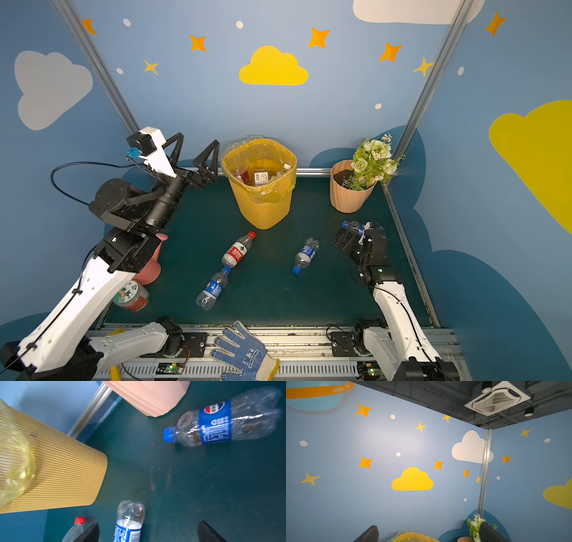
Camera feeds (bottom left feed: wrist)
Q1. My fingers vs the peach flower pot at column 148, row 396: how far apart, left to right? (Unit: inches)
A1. Right 0.4 in

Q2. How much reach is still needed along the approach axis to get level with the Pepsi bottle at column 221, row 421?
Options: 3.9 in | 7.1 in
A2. 3.9 in

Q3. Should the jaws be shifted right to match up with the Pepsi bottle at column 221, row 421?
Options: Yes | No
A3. Yes

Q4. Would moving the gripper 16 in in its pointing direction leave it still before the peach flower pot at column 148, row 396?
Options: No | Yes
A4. No

